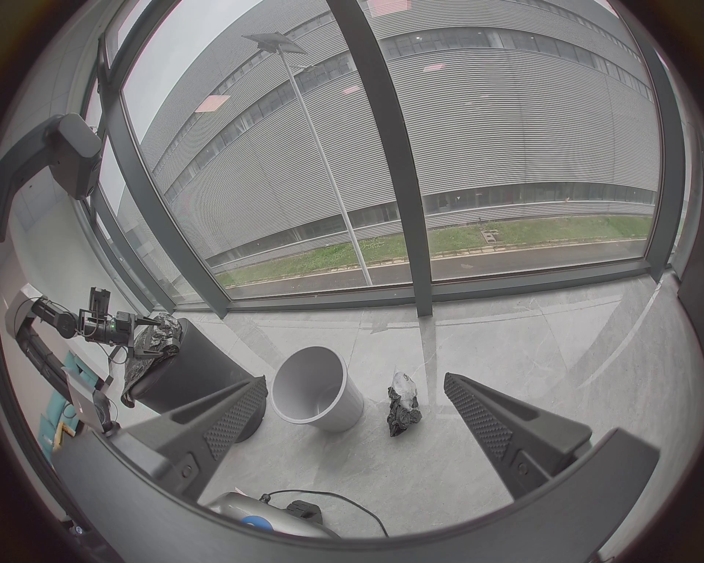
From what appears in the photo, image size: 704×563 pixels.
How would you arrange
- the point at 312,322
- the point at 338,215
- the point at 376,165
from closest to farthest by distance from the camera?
the point at 376,165, the point at 338,215, the point at 312,322

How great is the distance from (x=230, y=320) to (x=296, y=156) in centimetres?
122.7

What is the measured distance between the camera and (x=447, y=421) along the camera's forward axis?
1.464 ft

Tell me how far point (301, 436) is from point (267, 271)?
0.876m

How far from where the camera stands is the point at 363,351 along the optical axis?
748 mm

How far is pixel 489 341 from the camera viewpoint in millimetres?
582

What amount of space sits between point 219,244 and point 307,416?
107.8 centimetres

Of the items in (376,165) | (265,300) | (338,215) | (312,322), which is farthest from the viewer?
(265,300)

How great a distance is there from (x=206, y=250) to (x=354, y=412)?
132.5cm

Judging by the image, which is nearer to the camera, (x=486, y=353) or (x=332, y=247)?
(x=486, y=353)

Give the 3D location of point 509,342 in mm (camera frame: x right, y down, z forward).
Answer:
(565, 213, 543)

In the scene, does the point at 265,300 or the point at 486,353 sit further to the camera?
the point at 265,300

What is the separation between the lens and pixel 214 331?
4.060 ft

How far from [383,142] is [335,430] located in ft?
2.694

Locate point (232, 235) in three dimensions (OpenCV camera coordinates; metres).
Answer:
(-0.684, -0.266, 0.965)

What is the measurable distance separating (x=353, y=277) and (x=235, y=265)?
78.7 centimetres

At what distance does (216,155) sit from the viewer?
662mm

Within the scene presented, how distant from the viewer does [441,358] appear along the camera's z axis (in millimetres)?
612

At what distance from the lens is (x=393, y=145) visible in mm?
409

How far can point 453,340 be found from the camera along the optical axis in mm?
645

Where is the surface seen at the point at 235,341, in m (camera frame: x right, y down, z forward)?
(-0.733, 0.374, 1.059)

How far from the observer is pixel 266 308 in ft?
3.906
